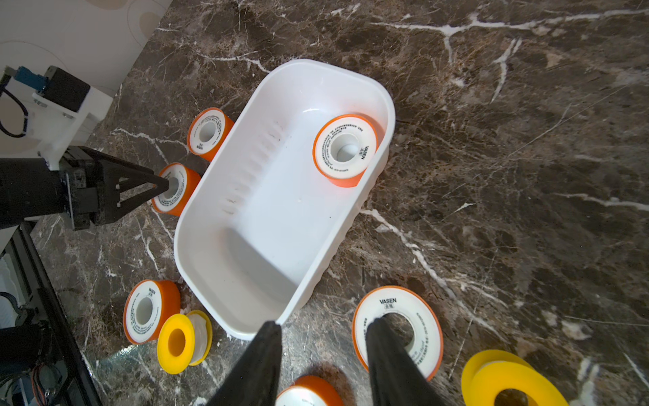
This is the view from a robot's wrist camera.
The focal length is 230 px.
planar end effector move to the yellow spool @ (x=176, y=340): left: 17.5 cm; down: 16.9 cm
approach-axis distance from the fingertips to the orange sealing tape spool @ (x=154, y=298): 14.4 cm
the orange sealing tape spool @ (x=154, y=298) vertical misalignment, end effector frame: down: 14.5 cm
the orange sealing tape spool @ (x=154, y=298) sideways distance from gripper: left: 21.8 cm
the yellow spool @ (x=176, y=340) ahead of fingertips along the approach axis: 10.8 cm
